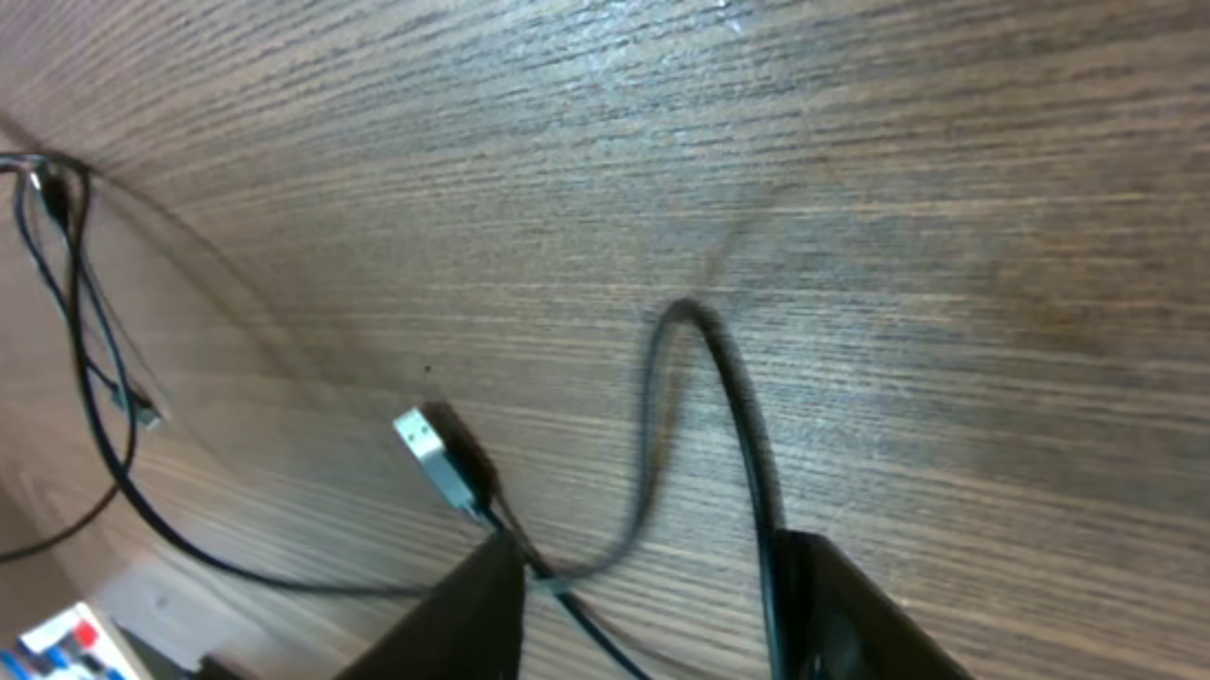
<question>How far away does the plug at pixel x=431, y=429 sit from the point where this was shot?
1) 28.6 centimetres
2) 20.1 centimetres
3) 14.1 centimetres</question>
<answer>2</answer>
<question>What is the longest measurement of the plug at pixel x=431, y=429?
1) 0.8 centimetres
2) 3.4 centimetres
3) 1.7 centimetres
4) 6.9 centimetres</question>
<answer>2</answer>
